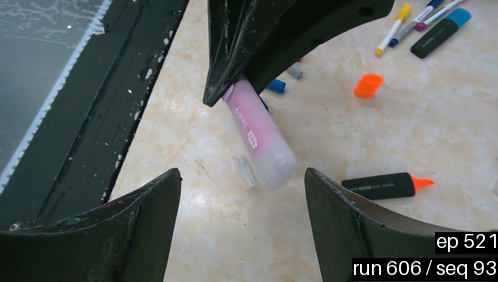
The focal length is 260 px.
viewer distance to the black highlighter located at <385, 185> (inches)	11
